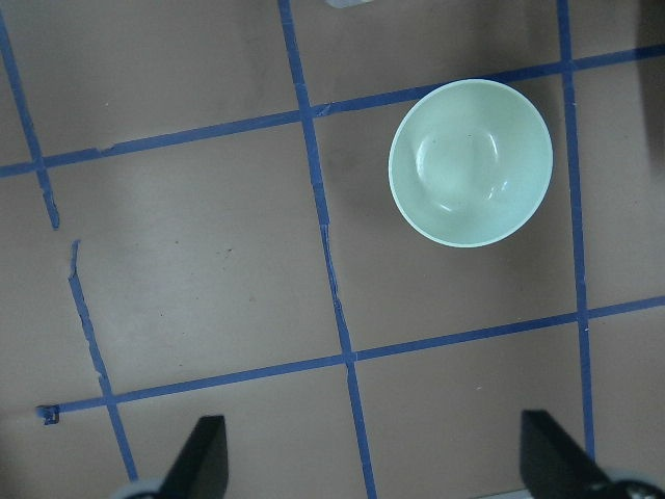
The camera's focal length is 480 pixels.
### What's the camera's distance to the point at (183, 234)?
I'd estimate 45.7 centimeters.

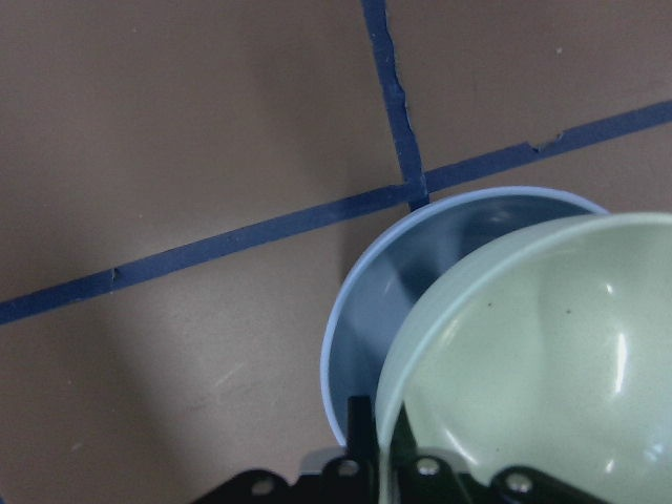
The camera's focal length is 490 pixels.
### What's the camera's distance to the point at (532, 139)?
I'd estimate 22.0 centimeters.

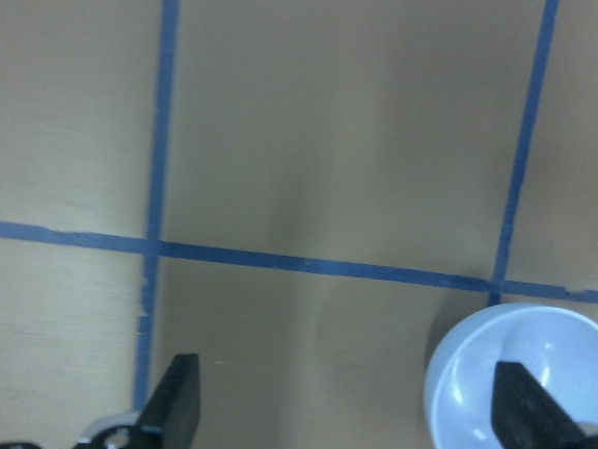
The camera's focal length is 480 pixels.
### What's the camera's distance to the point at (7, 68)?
I'd estimate 27.4 centimeters.

